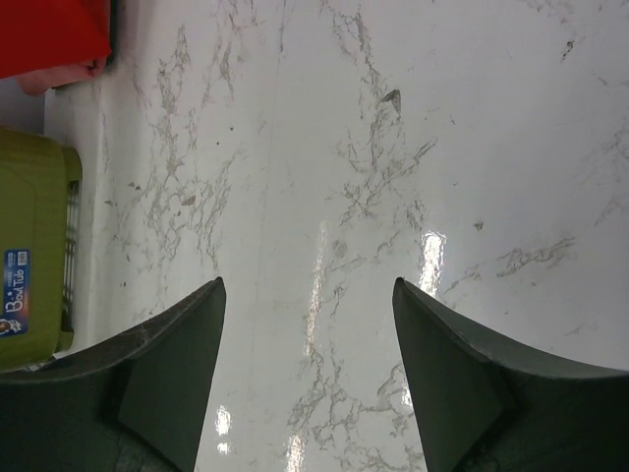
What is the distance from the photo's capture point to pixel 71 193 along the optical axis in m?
0.598

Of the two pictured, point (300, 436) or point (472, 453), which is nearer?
point (472, 453)

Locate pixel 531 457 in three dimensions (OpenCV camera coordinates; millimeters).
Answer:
(35, 36, 62)

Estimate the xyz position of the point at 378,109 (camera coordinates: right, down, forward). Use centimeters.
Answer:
(4.4, -8.5, 25.6)

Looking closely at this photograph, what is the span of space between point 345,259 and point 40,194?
1.571 ft

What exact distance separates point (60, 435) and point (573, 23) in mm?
251

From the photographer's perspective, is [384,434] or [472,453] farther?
[384,434]

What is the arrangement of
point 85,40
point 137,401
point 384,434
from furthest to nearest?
1. point 85,40
2. point 384,434
3. point 137,401

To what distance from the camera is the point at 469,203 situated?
22.0 centimetres

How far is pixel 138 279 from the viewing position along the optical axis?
18.27 inches

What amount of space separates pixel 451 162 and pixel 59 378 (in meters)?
0.216

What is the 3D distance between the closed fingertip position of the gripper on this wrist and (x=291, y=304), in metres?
0.161

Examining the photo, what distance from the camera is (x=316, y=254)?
0.290 m

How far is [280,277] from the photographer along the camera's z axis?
31.4cm

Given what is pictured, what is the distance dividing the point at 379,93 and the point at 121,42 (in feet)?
1.330

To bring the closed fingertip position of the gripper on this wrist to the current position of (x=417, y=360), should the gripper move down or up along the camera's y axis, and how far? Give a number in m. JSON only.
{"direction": "down", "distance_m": 0.018}

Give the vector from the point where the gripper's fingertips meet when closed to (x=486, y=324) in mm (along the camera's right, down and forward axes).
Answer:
(99, 28, 65)

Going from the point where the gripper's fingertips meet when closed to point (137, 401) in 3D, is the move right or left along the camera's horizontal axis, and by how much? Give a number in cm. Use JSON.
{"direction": "left", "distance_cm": 3.3}

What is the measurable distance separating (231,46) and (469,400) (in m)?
0.360

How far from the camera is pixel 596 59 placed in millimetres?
182

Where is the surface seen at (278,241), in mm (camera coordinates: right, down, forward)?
(-28, 4, 315)

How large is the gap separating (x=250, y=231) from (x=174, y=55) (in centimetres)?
22.7

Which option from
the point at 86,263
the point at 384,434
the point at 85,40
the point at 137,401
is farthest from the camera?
the point at 86,263

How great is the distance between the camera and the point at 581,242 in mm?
186

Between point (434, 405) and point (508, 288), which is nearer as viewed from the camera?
point (434, 405)

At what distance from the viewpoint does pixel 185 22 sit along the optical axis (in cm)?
39.9

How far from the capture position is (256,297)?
0.332m
